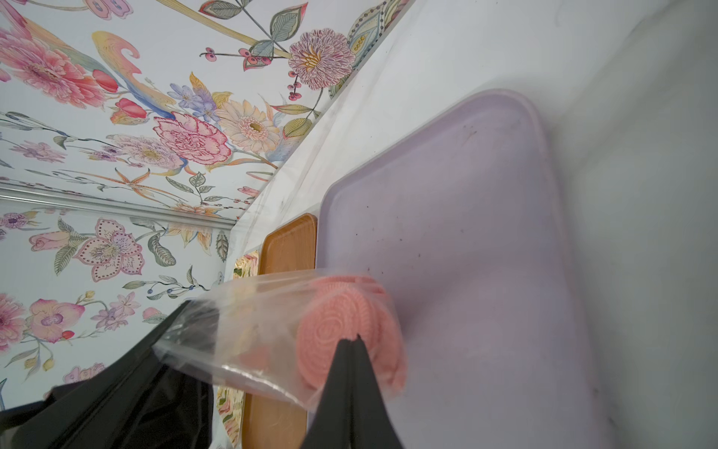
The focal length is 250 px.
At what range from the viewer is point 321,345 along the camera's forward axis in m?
0.097

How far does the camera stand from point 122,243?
2.397ft

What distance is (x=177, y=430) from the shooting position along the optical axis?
117mm

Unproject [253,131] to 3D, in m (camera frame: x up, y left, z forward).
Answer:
(0.142, 0.178, 0.460)

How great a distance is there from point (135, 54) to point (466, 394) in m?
0.480

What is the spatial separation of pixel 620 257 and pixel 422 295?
97 mm

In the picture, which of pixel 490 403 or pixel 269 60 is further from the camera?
pixel 269 60

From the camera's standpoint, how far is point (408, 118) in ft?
0.698

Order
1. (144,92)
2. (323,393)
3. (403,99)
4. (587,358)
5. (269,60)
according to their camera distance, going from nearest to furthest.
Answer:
1. (323,393)
2. (587,358)
3. (403,99)
4. (269,60)
5. (144,92)

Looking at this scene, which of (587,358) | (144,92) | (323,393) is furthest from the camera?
(144,92)

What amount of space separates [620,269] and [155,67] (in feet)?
1.597

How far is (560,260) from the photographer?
109 millimetres

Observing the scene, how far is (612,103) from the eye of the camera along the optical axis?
0.347ft

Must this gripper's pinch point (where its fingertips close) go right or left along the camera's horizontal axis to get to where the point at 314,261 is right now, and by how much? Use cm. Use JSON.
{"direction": "left", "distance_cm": 4.5}

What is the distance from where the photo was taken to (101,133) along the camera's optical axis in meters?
0.462

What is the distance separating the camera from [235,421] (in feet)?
1.500

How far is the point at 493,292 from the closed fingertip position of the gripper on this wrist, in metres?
0.082

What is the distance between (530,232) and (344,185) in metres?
0.177

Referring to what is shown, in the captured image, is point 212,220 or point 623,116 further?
point 212,220

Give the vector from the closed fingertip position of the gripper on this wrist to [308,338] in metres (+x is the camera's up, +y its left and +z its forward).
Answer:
(0.005, 0.017, 0.004)

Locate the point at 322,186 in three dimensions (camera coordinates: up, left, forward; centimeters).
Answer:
(3.6, 3.8, 33.1)

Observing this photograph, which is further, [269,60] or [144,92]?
[144,92]

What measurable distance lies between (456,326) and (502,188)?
0.250 ft

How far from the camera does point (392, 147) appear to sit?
0.673 ft

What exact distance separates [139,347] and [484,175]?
0.183 metres

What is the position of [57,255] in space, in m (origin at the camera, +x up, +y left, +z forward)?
(-0.099, 0.760, 0.649)

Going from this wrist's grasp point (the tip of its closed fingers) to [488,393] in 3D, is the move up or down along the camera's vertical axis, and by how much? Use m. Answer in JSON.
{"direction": "down", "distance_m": 0.031}
